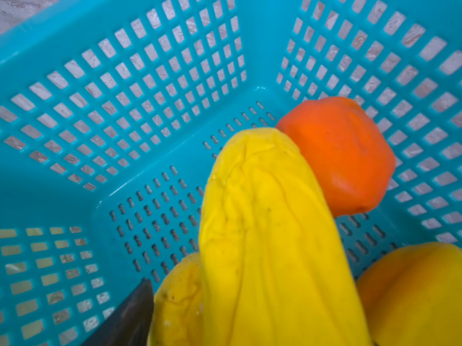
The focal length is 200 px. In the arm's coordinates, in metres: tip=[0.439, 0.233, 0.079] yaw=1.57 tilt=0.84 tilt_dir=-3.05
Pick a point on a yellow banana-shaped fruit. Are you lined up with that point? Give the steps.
Yellow banana-shaped fruit: at (175, 333)
Going straight down, the gripper lands at: (223, 290)
Gap right in the image ≈ -0.018 m
Gap up in the image ≈ -0.014 m
Image right, in the arm's axes = (cos(yaw), sin(yaw)) = (cos(1.57), sin(1.57)) = (0.001, 1.000)
Image up, in the arm's axes = (-sin(yaw), cos(yaw)) = (-1.000, 0.001)
Move = gap right · image right + gap up · image up = -0.018 · (0.001, 1.000) + (-0.014) · (-1.000, 0.001) = (0.014, -0.018) m
Goal = tip + move = (0.439, 0.233) + (0.014, -0.018) = (0.453, 0.215) m
Length of the move = √(0.014² + (-0.018)²) = 0.023 m
Lined up (within 0.02 m)? 0.023 ≥ 0.02, so no
